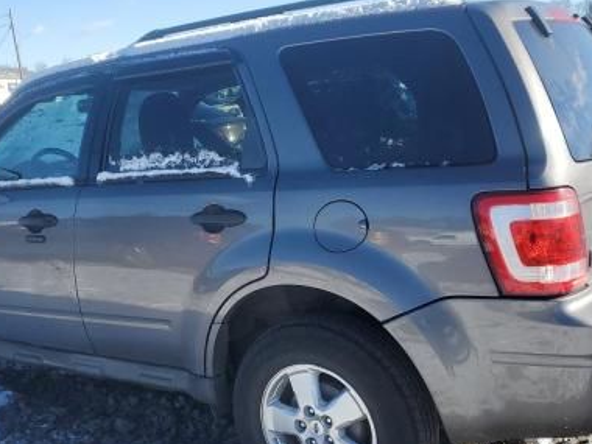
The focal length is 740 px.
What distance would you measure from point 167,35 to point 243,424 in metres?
2.02

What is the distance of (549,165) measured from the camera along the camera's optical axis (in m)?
2.41

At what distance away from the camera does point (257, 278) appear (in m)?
2.83

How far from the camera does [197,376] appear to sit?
3.15 meters

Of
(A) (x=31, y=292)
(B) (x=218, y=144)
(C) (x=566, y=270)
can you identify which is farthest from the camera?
(A) (x=31, y=292)

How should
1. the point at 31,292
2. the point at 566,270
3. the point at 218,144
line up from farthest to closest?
1. the point at 31,292
2. the point at 218,144
3. the point at 566,270

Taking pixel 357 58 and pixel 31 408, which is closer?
pixel 357 58

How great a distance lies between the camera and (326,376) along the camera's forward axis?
280 cm

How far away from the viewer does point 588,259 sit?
250 centimetres

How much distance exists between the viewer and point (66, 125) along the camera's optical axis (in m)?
3.59

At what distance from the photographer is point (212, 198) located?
9.69ft

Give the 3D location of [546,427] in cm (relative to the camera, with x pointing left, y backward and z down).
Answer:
(-85, -252, 70)

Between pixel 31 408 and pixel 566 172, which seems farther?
pixel 31 408

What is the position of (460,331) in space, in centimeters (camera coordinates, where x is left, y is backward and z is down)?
(-55, -249, 37)

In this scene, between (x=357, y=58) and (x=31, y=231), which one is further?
(x=31, y=231)

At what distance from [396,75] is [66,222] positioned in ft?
5.49

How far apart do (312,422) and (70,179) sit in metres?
1.62

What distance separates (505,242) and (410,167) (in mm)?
423

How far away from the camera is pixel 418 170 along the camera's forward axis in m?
2.57

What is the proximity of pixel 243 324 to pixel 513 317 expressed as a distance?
119cm

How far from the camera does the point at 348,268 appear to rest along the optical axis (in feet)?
8.64

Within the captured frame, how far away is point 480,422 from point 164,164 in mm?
1664

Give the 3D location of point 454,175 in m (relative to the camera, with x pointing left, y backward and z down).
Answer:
(-0.52, -2.50, -0.15)
